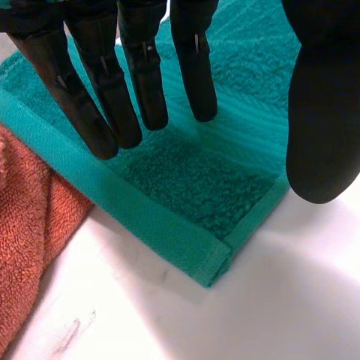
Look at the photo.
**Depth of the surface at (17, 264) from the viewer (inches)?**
6.0 inches

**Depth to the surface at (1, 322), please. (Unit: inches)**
5.7 inches

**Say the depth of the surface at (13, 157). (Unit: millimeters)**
168 millimeters

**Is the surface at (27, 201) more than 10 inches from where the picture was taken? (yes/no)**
no

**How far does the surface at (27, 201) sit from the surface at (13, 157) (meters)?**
0.026 meters

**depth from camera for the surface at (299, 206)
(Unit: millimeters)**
154 millimeters

